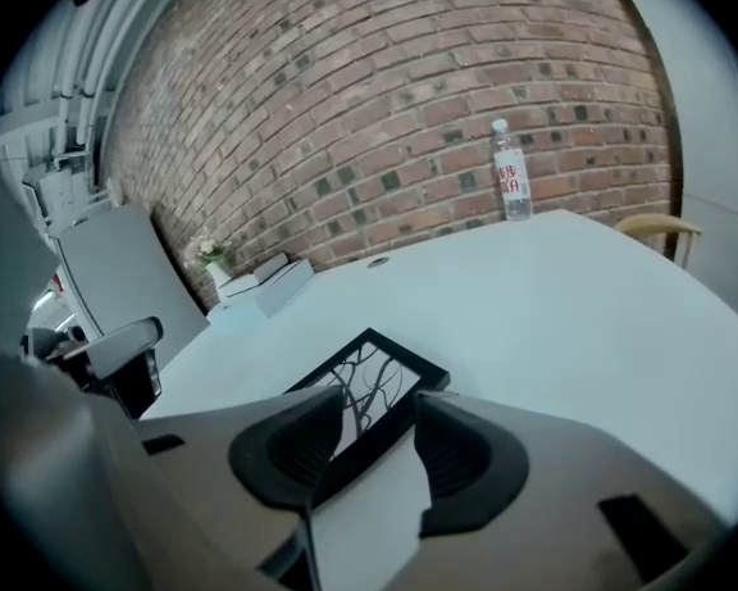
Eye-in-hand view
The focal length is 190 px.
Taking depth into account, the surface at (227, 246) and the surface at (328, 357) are 72 centimetres apart.
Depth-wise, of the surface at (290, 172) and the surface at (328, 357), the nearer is the surface at (328, 357).
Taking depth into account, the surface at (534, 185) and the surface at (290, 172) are 66 centimetres apart.
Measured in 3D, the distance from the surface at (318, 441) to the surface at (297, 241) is 62 centimetres.
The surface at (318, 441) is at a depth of 8 centimetres.
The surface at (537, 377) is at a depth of 11 centimetres.
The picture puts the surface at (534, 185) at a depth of 34 centimetres.
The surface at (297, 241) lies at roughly 60 centimetres from the camera.
